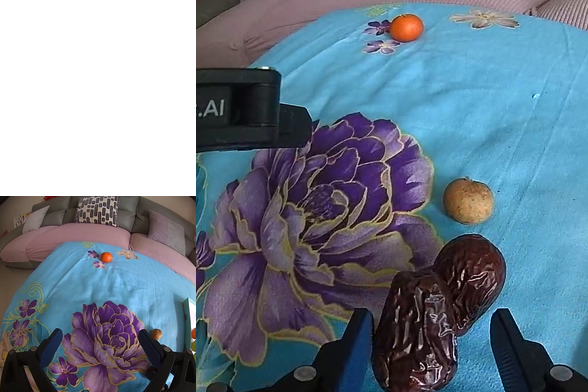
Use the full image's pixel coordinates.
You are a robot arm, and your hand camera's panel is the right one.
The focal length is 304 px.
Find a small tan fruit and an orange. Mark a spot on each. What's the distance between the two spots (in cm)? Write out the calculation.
Small tan fruit: at (469, 208), depth ≈ 15.5 cm
Orange: at (406, 28), depth ≈ 28.5 cm
Difference in the image plane ≈ 22.8 cm
Depth difference = 28.5 − 15.5 = 13.0 cm
Distance = √(difference in the image plane² + depth difference²) = √(22.8² + 13.0²) = 26.2 cm
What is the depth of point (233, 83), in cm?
6.2
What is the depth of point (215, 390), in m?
0.06
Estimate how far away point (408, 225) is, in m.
0.17
